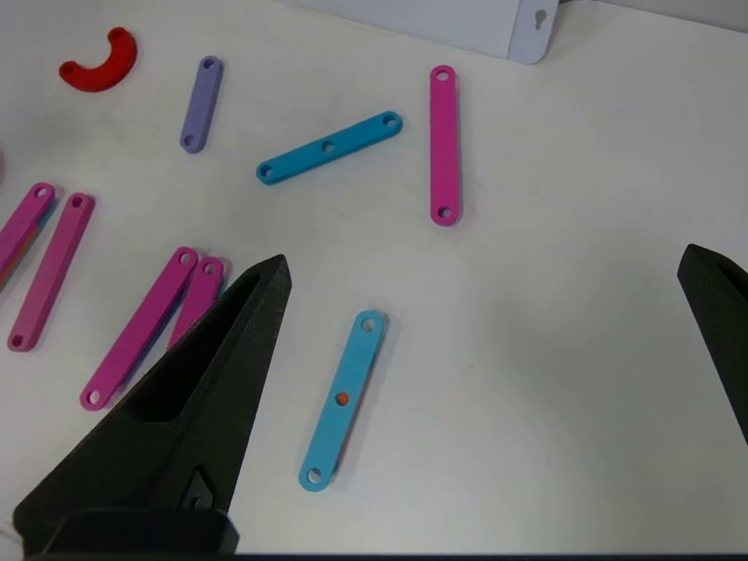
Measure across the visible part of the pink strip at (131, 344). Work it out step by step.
Real span ~ 12.9 cm
Endpoints: (89, 409), (194, 250)
Apparent span = sqrt((194 - 89)**2 + (409 - 250)**2) = 191 px
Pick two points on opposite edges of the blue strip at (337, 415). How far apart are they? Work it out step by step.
Real span ~ 11.9 cm
Endpoints: (310, 490), (375, 311)
Apparent span = sqrt((375 - 310)**2 + (490 - 311)**2) = 190 px
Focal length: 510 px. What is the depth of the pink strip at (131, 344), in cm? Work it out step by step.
Depth = focal length * real span / apparent span = 510 * 12.9 / 191 = 34.4 cm
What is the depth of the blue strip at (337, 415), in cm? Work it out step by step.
Depth = focal length * real span / apparent span = 510 * 11.9 / 190 = 31.9 cm
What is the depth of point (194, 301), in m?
0.36
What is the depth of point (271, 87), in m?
0.41
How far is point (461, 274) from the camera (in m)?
0.35
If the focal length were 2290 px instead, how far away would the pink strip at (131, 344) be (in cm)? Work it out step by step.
Depth = focal length * real span / apparent span = 2290 * 12.9 / 191 = 154.7 cm
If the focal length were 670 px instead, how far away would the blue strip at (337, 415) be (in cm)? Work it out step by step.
Depth = focal length * real span / apparent span = 670 * 11.9 / 190 = 42.0 cm
